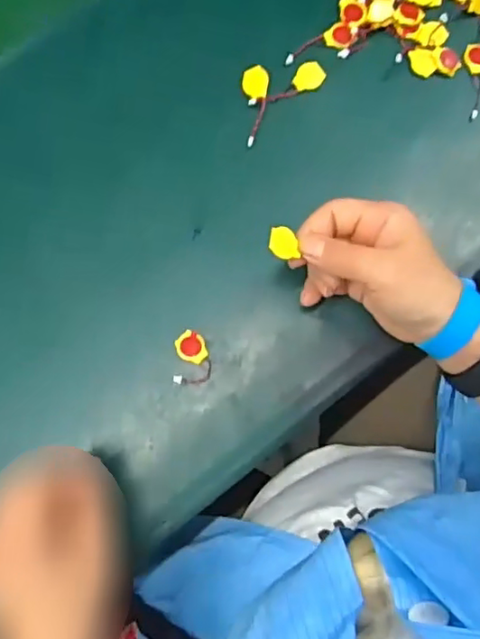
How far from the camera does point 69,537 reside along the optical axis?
1.195ft

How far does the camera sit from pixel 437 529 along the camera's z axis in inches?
12.61

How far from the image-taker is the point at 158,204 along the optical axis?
17.91 inches

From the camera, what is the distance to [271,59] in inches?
18.46

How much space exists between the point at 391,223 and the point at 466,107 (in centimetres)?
15.5

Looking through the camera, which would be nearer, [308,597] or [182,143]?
[308,597]

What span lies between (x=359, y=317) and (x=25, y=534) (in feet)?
0.83

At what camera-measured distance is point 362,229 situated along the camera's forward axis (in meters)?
0.38

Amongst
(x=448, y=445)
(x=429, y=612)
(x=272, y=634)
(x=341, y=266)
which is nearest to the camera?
(x=429, y=612)

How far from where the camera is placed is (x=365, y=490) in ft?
1.54

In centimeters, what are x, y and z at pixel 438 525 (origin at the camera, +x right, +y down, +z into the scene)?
(11.2, 11.6, 32.3)

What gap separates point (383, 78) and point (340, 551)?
1.145 ft

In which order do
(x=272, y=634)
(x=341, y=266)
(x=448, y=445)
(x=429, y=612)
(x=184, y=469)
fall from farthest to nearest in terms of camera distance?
(x=448, y=445) → (x=184, y=469) → (x=341, y=266) → (x=272, y=634) → (x=429, y=612)

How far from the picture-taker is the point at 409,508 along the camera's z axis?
358 millimetres

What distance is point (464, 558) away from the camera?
29.3cm

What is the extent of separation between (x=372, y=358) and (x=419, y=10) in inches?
10.83

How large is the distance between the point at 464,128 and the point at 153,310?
0.28 m

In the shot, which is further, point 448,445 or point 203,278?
point 448,445

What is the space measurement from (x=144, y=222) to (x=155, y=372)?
111 millimetres

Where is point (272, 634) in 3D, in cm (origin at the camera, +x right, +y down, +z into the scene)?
(1.8, 16.4, 30.9)

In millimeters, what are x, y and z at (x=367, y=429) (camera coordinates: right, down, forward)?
(140, 120, 636)

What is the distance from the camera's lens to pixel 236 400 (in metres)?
0.44

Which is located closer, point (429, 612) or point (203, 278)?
point (429, 612)
